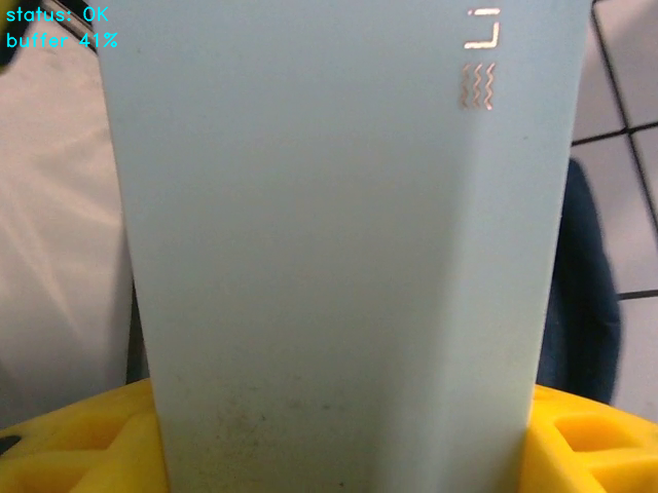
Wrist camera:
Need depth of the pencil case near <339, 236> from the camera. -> About 5.7 cm
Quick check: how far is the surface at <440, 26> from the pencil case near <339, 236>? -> About 3.0 cm
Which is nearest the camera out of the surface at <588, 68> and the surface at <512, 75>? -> The surface at <512, 75>
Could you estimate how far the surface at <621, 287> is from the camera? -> About 23.2 cm
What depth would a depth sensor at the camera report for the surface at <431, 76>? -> About 5.2 cm
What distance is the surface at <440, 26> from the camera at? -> About 5.1 cm
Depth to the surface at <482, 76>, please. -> About 5.3 cm
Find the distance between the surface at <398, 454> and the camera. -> About 6.4 cm
